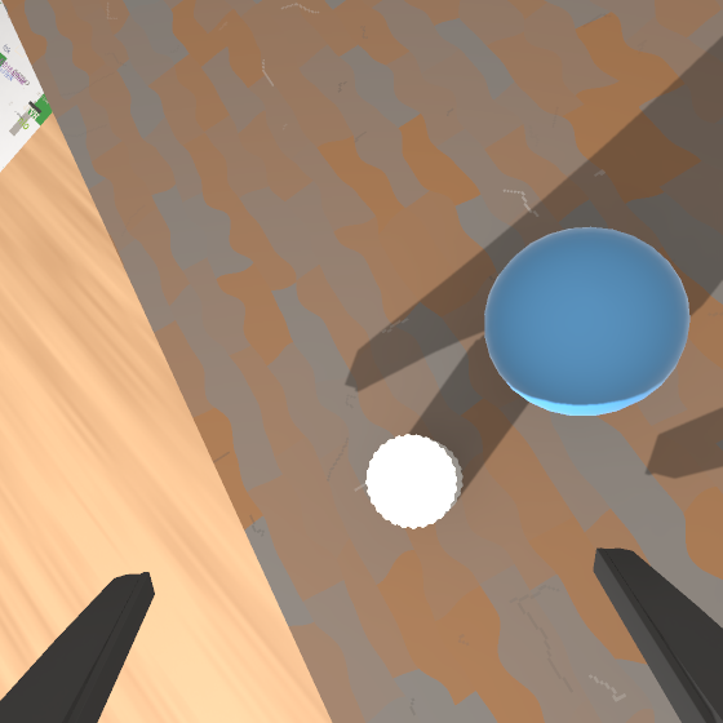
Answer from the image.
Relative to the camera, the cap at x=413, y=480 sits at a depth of 5 in.
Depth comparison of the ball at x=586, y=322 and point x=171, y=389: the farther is point x=171, y=389.
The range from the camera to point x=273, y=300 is 6 in.
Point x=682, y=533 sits 5 in from the camera.
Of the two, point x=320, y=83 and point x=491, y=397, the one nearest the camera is point x=491, y=397.
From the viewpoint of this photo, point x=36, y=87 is 55 in away.
